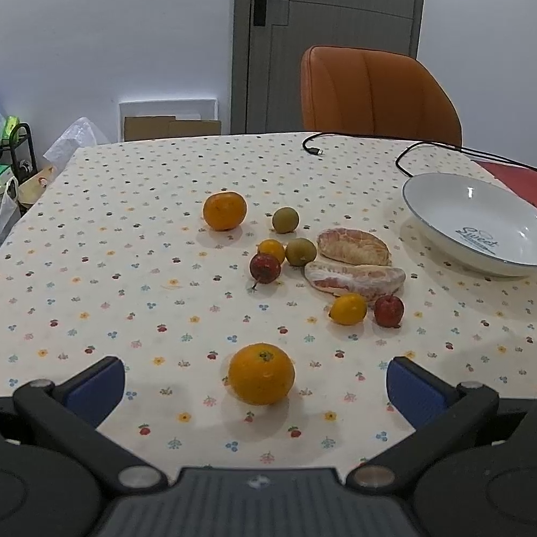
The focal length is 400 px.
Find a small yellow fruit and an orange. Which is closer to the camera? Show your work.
Small yellow fruit: pixel (350, 310), depth ≈ 29.6 cm
Orange: pixel (260, 368), depth ≈ 22.6 cm
Comparison: 22.6 < 29.6
Answer: orange
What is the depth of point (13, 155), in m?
1.539
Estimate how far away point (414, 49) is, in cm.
166.2
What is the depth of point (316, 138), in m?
0.669
